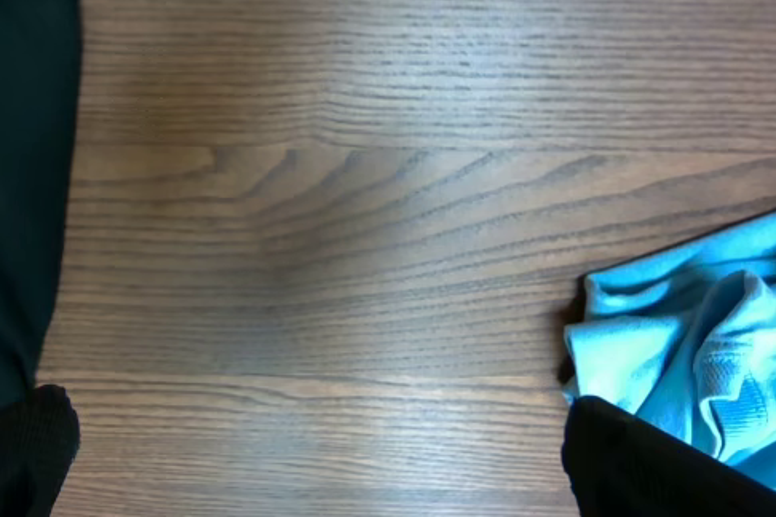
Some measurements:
the blue cloth at pixel (x=700, y=340) lateral offset: 18.3 centimeters right
